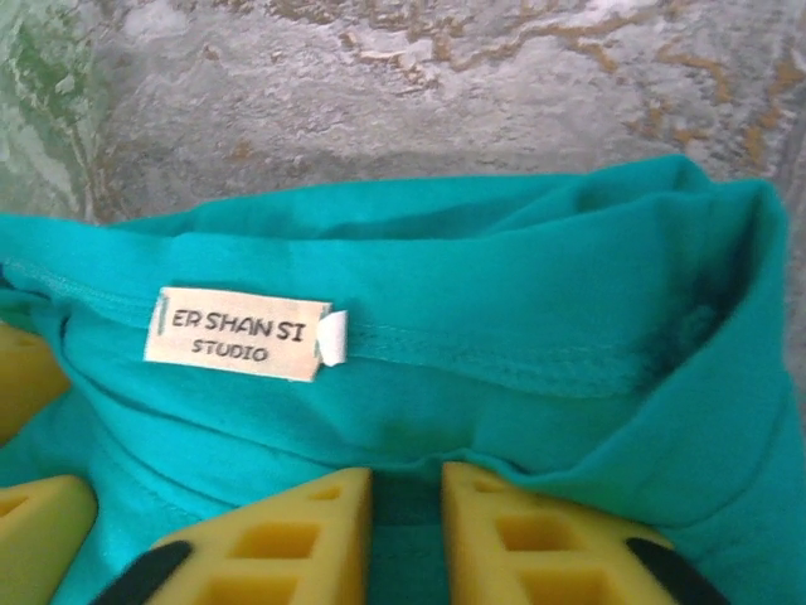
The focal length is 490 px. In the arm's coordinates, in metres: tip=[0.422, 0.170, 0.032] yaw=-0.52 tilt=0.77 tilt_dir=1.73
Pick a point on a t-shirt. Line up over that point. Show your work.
T-shirt: at (569, 334)
Spot straight below the gripper: (410, 489)
Error right in the picture ≈ 0.032 m
Error up in the picture ≈ 0.028 m
Picture right, in the arm's axes = (cos(yaw), sin(yaw)) = (cos(-0.52), sin(-0.52)) = (0.868, -0.497)
Picture up, in the arm's axes = (-sin(yaw), cos(yaw)) = (0.497, 0.868)
Move = error right * picture right + error up * picture up = 0.032 * (0.868, -0.497) + 0.028 * (0.497, 0.868) = (0.042, 0.008) m
New position = tip + move = (0.422, 0.170) + (0.042, 0.008) = (0.464, 0.178) m
Distance to move = sqrt(0.042^2 + 0.008^2) = 0.043 m
Already lined up (within 0.02 m)? 0.043 >= 0.02, so no
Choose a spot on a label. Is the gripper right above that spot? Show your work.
Label: at (242, 333)
Spot straight below the gripper: (410, 489)
Error right in the picture ≈ -0.028 m
Error up in the picture ≈ 0.030 m
Picture right, in the arm's axes = (cos(yaw), sin(yaw)) = (cos(-0.52), sin(-0.52)) = (0.868, -0.497)
Picture up, in the arm's axes = (-sin(yaw), cos(yaw)) = (0.497, 0.868)
Move = error right * picture right + error up * picture up = -0.028 * (0.868, -0.497) + 0.030 * (0.497, 0.868) = (-0.009, 0.040) m
New position = tip + move = (0.422, 0.170) + (-0.009, 0.040) = (0.413, 0.210) m
Distance to move = sqrt((-0.009)^2 + 0.040^2) = 0.041 m
Lined up (within 0.02 m)? 0.041 >= 0.02, so no
